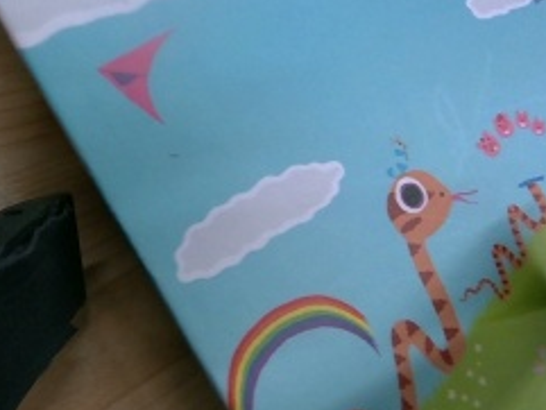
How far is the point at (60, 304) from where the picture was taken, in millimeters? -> 78 mm.
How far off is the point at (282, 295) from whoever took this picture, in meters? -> 0.086 m.
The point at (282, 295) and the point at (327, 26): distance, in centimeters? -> 5.2 cm.
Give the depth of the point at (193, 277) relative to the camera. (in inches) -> 3.3 in.
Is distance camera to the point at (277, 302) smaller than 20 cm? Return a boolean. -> True
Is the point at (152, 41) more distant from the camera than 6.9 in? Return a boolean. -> False
